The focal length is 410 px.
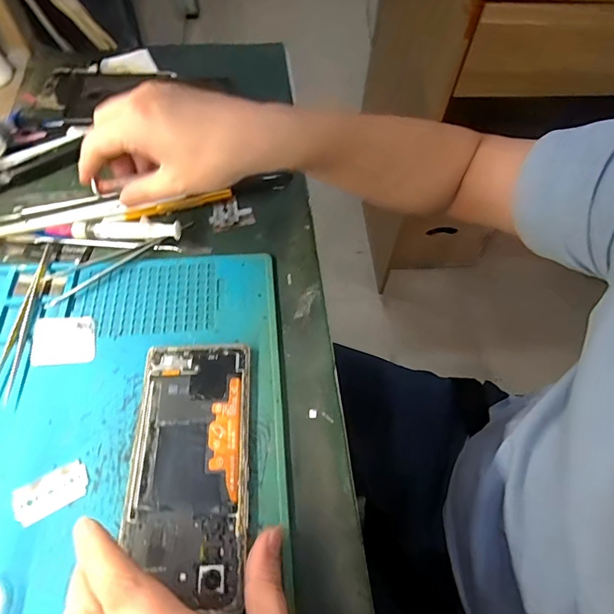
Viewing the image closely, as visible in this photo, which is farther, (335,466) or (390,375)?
(390,375)

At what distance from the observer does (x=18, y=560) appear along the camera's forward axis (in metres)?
0.237

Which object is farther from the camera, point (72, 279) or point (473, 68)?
point (473, 68)

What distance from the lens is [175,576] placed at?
0.757 ft

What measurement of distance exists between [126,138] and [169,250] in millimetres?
104

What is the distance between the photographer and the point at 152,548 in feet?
0.778

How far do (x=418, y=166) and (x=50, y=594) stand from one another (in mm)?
397

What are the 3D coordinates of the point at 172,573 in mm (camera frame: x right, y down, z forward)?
(-75, 149, 232)

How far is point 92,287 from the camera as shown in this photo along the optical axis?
0.332m

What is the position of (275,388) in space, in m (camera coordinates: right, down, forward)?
(-0.023, 0.059, 0.297)

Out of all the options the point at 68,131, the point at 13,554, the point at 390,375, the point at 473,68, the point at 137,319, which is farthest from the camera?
the point at 473,68

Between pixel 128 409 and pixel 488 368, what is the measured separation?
103.5cm

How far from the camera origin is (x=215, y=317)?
0.323 meters

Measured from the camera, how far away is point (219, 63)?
1.764 ft

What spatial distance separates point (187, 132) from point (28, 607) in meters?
0.294

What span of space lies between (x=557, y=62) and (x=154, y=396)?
2.502 feet

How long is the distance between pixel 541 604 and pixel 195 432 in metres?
0.274

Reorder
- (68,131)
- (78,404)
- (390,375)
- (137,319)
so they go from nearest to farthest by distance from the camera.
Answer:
(78,404), (137,319), (68,131), (390,375)

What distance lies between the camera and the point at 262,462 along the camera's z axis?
269 millimetres

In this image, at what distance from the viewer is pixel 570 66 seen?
2.167 ft

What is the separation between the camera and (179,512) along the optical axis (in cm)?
24.7

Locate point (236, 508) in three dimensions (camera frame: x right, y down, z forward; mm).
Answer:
(-42, 121, 249)

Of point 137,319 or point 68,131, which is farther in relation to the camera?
point 68,131
